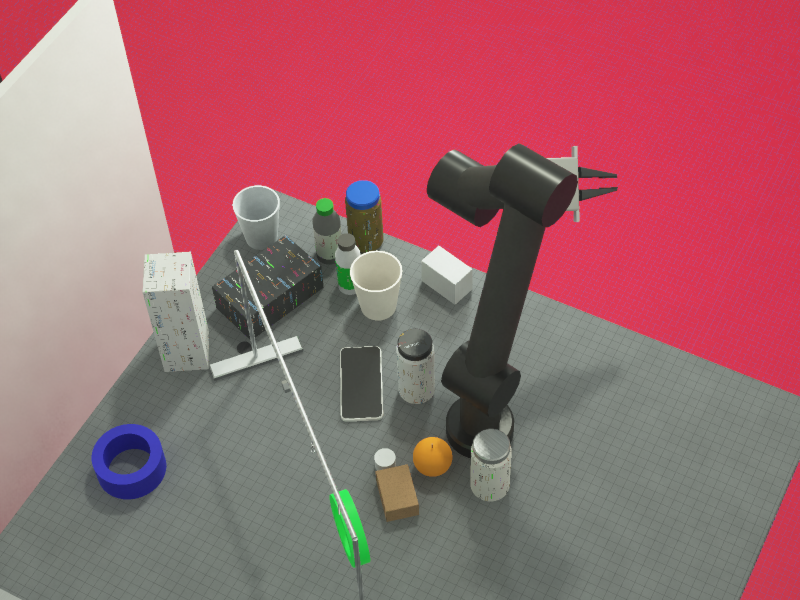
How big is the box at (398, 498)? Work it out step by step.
Real size ≈ 8.2 cm
Endpoints: (391, 468), (403, 517)
Apparent size = √((403 − 391)² + (517 − 468)²) = 50 px
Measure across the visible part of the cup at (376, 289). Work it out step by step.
Real size ≈ 11.8 cm
Endpoints: (376, 251), (376, 319)
Apparent size = 319 − 251 = 68 px
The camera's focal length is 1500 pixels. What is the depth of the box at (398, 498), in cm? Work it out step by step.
Distance from the camera = focal length × real size ÷ apparent size = 1500 × 8.2 ÷ 50 = 246.0 cm
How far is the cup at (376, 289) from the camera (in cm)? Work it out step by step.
Distance from the camera = focal length × real size ÷ apparent size = 1500 × 11.8 ÷ 68 = 260.3 cm
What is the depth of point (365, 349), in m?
2.570
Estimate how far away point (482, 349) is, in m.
2.271
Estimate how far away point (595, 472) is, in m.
2.423
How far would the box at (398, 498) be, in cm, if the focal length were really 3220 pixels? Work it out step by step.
Distance from the camera = focal length × real size ÷ apparent size = 3220 × 8.2 ÷ 50 = 528.1 cm
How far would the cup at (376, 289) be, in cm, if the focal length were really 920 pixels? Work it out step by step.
Distance from the camera = focal length × real size ÷ apparent size = 920 × 11.8 ÷ 68 = 159.6 cm
